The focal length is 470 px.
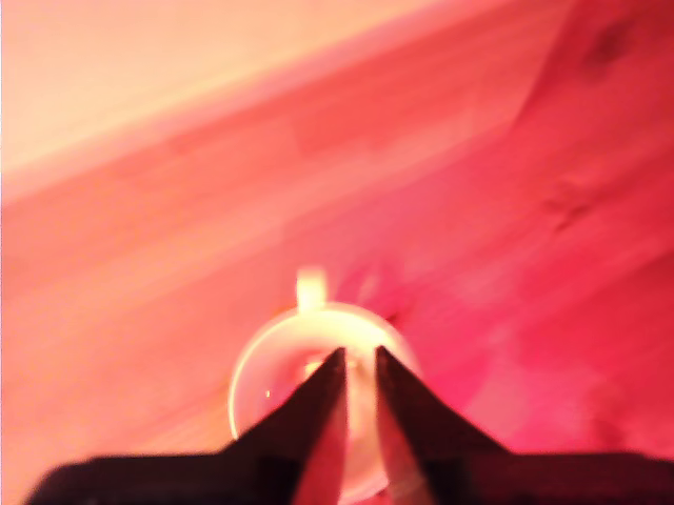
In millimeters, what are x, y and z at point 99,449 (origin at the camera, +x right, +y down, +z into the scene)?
(-136, 110, 271)

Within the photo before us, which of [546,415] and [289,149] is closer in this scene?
[546,415]

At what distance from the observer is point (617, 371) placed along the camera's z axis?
11.25 inches

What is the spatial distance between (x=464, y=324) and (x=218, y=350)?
0.504 feet

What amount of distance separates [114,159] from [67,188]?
0.038 m

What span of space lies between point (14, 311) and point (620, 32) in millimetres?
486

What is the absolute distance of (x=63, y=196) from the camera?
1.083ft

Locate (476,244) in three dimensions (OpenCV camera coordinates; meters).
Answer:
(0.091, -0.008, 0.317)

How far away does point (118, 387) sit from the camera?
0.285 meters

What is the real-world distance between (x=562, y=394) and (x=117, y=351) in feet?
0.882

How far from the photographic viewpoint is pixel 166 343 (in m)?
0.295

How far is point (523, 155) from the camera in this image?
0.341 m

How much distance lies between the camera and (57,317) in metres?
0.300

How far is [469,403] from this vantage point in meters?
0.279

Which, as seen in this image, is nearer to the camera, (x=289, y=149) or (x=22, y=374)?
(x=22, y=374)

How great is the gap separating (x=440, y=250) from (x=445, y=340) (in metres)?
0.060

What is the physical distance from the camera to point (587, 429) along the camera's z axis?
27.4cm

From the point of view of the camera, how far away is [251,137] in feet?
1.135

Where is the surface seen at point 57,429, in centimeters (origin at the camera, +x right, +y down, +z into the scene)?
(-16.3, 10.0, 27.5)

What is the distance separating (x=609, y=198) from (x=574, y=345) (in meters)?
0.110
